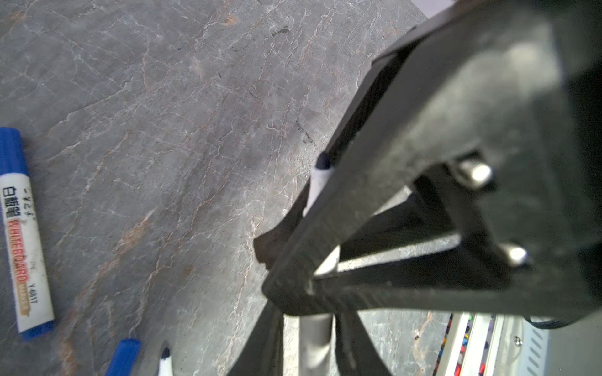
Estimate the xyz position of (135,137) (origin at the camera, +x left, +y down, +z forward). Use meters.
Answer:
(0.149, -0.039, 0.187)

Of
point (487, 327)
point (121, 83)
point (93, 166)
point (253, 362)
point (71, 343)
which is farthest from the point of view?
point (487, 327)

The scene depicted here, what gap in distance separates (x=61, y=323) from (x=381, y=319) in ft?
0.831

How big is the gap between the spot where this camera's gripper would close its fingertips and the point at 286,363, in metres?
0.121

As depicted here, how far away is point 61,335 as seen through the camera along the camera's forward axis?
142 millimetres

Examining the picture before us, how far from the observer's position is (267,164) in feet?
0.713

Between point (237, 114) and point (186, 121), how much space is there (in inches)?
1.92

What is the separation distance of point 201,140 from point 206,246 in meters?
0.093

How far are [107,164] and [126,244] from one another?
6.4 centimetres

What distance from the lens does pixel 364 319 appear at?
206 mm

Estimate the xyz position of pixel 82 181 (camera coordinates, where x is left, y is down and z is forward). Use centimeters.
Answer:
(17.6, -0.2, 16.7)

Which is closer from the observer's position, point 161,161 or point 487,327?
point 161,161

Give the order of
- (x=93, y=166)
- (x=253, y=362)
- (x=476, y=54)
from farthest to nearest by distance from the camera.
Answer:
(x=93, y=166)
(x=253, y=362)
(x=476, y=54)

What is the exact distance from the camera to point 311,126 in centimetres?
24.5

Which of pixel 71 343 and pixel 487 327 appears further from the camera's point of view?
pixel 487 327

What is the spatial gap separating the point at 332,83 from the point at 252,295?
24.4 cm

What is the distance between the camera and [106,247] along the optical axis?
16.1cm

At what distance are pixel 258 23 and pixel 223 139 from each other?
155 mm

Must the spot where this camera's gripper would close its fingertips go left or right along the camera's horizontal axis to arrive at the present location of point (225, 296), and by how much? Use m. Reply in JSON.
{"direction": "left", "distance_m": 0.065}

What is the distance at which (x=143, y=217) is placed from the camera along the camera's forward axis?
17.3 cm

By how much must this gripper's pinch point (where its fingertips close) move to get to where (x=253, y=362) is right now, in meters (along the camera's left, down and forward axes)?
(0.015, -0.001, -0.031)

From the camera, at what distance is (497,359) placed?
0.243 meters

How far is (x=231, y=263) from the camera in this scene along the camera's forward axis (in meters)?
0.184

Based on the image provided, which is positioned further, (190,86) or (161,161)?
(190,86)

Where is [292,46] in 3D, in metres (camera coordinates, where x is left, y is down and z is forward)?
(0.016, -0.165, 0.268)

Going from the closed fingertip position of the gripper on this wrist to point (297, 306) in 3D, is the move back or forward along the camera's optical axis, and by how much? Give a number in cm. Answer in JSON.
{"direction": "back", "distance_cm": 2.6}

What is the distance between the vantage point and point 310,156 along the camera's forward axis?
0.771 ft
